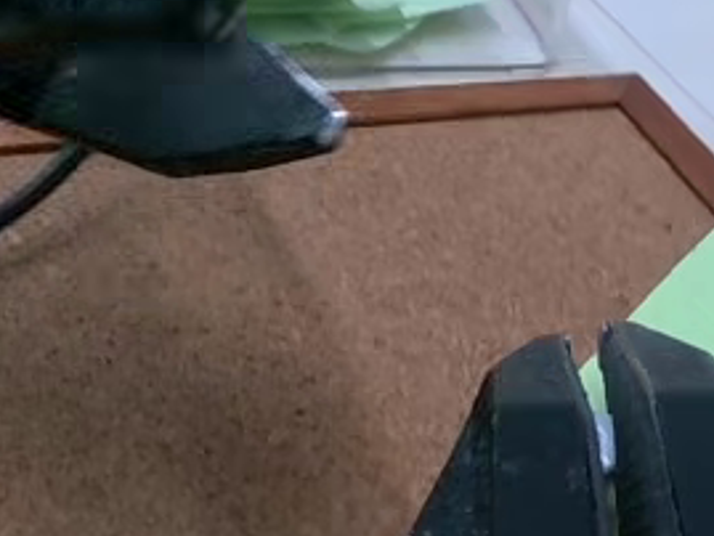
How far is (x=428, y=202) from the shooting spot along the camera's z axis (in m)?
0.302

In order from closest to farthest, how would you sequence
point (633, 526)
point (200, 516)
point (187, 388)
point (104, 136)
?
point (633, 526), point (104, 136), point (200, 516), point (187, 388)

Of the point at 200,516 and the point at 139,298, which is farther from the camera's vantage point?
the point at 139,298

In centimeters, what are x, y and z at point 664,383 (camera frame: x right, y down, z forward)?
(2.4, 0.9, 7.8)

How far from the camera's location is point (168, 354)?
0.245 meters

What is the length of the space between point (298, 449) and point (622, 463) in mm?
156

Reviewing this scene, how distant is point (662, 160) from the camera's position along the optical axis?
13.16 inches

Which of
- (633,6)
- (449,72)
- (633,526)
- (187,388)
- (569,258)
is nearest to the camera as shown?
(633,526)

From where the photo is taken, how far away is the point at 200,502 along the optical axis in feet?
0.702

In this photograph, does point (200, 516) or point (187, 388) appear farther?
point (187, 388)

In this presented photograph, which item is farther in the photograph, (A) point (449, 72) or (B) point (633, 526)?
(A) point (449, 72)

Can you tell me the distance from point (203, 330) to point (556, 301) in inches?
3.59

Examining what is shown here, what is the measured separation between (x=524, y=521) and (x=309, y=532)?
0.498 ft

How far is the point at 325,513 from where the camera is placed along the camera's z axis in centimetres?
21.5

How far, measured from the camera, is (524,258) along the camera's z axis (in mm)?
287

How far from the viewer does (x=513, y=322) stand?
265 millimetres

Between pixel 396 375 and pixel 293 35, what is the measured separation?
0.552 ft

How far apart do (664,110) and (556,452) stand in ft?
1.013

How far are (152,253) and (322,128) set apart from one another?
0.142 m

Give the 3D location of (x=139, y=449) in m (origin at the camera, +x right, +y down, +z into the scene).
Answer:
(-0.044, 0.038, 0.223)

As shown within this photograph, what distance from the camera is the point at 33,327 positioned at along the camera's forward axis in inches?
9.69

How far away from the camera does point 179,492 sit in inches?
8.48

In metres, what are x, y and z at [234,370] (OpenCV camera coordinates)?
(-0.027, 0.023, 0.243)
